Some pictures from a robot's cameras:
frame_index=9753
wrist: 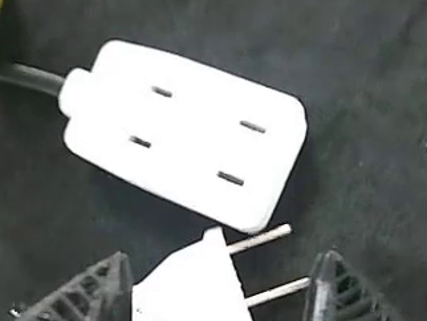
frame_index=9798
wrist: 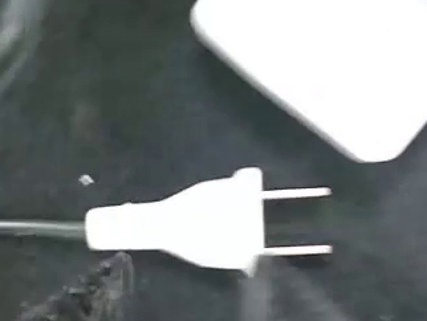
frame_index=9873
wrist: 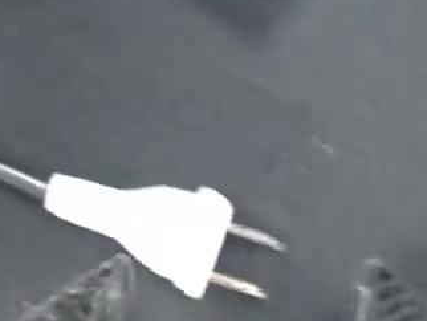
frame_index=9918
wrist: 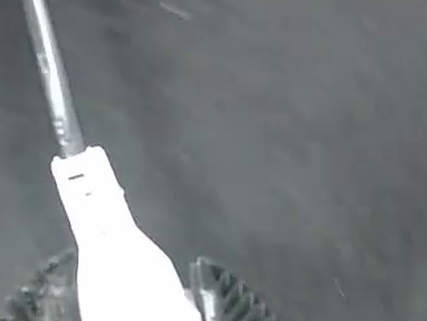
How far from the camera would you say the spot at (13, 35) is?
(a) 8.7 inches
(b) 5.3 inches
b

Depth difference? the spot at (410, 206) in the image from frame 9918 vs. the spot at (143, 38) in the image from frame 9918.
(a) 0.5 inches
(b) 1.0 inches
b

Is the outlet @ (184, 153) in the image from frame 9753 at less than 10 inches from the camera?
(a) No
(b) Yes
b

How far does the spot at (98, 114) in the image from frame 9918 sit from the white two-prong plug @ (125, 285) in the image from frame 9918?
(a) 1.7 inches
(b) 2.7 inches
a

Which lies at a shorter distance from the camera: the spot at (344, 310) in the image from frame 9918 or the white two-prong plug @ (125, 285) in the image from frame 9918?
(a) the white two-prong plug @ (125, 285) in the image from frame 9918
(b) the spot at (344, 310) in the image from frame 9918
a

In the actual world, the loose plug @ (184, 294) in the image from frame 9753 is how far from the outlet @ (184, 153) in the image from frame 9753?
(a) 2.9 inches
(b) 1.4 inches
b

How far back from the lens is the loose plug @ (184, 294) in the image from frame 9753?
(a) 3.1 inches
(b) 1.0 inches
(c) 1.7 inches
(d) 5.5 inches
d

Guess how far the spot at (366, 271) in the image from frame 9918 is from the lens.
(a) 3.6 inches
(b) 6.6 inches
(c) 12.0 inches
b

